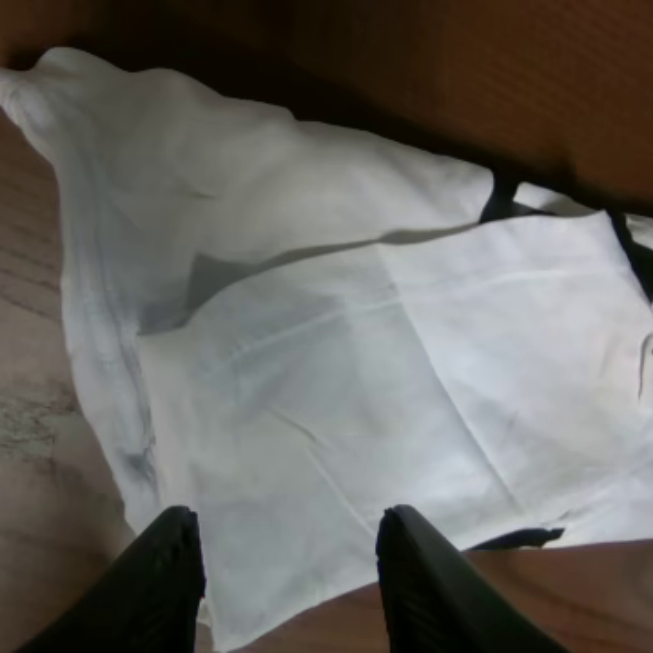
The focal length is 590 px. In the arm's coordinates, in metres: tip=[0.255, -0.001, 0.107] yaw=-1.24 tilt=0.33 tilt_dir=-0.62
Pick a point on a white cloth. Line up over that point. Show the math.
White cloth: at (352, 354)
Spot straight below the gripper: (205, 357)
Error right in the picture ≈ 0.048 m
Error up in the picture ≈ -0.002 m
Picture right, in the arm's axes = (cos(yaw), sin(yaw)) = (cos(-1.24), sin(-1.24)) = (0.325, -0.946)
Picture up, in the arm's axes = (-sin(yaw), cos(yaw)) = (0.946, 0.325)
Move = error right × picture right + error up × picture up = 0.048 × (0.325, -0.946) + (-0.002) × (0.946, 0.325) = (0.014, -0.046) m
New position = tip + move = (0.255, -0.001) + (0.014, -0.046) = (0.269, -0.047) m
Distance to move = √(0.014² + (-0.046)²) = 0.048 m
Lined up to begin with (within 0.02 m)? 0.048 ≥ 0.02, so no
